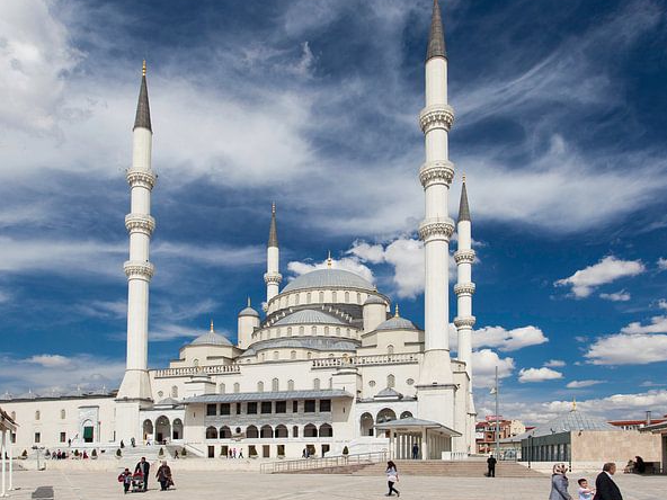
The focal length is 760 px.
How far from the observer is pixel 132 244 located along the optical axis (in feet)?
196

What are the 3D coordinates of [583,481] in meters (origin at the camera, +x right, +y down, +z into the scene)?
(4.50, 4.18, 13.74)

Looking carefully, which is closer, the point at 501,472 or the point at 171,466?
the point at 501,472

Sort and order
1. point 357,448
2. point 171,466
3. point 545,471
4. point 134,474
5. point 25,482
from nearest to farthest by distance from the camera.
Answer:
point 134,474 → point 25,482 → point 545,471 → point 171,466 → point 357,448

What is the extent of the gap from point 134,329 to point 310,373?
1407cm

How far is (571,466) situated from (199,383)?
32.3m

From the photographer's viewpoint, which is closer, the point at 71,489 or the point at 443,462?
the point at 71,489

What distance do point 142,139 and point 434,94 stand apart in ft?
78.6

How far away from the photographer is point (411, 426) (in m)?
42.8

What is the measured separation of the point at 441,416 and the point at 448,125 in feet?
66.8

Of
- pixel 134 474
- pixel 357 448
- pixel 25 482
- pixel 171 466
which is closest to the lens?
pixel 134 474

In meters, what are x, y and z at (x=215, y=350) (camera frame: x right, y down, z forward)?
(-10.52, 9.02, 67.29)

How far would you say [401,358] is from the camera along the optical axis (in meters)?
56.7

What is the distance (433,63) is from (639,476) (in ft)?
105

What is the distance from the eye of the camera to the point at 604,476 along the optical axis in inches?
505

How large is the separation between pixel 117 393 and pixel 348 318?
21890 millimetres

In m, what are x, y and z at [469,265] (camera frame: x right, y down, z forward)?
(12.01, 1.36, 67.37)

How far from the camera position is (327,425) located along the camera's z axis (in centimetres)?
5502

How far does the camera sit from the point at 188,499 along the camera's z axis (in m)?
20.5

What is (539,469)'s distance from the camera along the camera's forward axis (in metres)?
36.9

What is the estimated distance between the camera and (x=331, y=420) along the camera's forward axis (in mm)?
54782

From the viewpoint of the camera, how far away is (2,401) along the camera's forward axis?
69.3m

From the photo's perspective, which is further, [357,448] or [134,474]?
[357,448]
